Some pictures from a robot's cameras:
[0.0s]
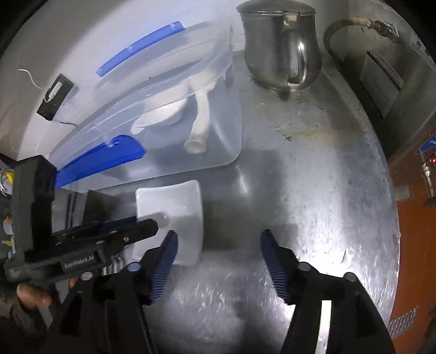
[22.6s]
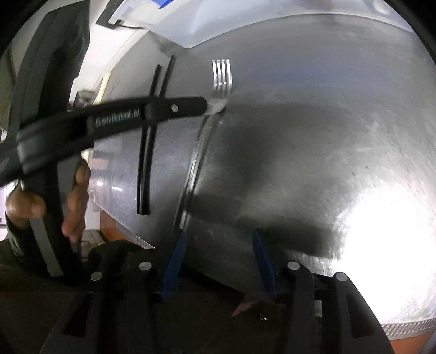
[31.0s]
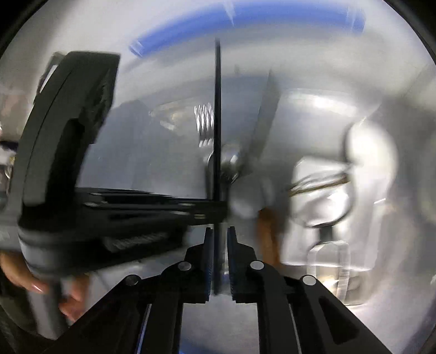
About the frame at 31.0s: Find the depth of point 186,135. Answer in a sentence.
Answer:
Seen from the camera, point 186,135 lies at a depth of 0.228 m.
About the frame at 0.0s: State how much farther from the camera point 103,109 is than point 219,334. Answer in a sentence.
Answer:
The additional distance from the camera to point 103,109, beyond point 219,334, is 0.295 m.
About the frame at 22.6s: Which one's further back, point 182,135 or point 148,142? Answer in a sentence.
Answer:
For point 182,135 versus point 148,142, the deeper object is point 148,142.
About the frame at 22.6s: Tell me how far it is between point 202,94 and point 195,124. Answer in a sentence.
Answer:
The segment joining point 202,94 and point 195,124 has a length of 0.053 m.
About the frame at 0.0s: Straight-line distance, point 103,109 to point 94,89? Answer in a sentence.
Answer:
A straight line from point 103,109 to point 94,89 would be 0.080 m long.
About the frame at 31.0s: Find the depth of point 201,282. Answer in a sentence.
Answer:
From the lens, point 201,282 is about 0.071 m away.
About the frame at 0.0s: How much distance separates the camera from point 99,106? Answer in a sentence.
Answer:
Relative to the camera, point 99,106 sits at a depth of 0.432 m.
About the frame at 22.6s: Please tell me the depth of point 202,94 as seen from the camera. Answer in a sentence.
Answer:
From where the picture was taken, point 202,94 is about 0.243 m away.
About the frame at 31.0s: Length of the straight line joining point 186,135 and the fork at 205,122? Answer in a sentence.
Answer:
distance from point 186,135 to the fork at 205,122 is roughly 0.033 m
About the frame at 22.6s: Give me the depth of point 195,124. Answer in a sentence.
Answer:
The camera is separated from point 195,124 by 0.241 m.
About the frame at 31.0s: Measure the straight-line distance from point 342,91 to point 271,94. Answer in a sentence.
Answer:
The real-world distance between point 342,91 and point 271,94 is approximately 0.101 m.
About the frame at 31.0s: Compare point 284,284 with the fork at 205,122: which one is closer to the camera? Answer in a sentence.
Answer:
Of point 284,284 and the fork at 205,122, nearest the camera position is point 284,284.
